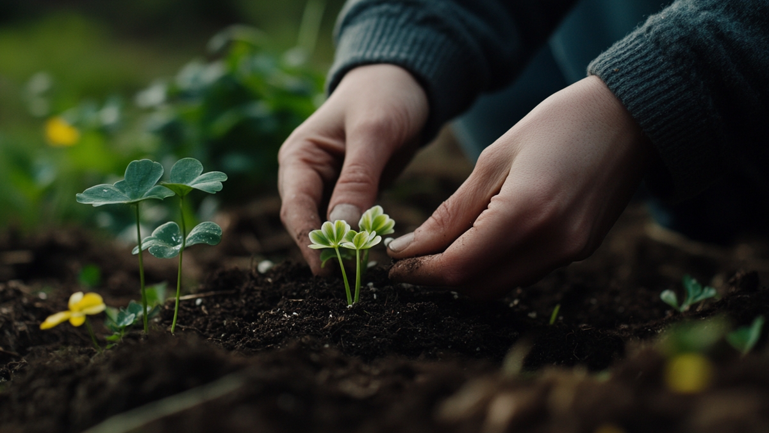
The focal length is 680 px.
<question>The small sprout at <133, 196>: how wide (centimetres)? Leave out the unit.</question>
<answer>4.9</answer>
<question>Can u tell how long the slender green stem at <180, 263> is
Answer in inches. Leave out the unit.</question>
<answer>2.8</answer>
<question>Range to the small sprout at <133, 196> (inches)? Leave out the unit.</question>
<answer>13.7</answer>
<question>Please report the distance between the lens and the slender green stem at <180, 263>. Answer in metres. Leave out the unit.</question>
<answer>0.360</answer>
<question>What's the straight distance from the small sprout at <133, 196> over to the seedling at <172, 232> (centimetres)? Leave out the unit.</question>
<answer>3.1</answer>
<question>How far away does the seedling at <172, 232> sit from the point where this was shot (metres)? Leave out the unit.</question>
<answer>0.368</answer>
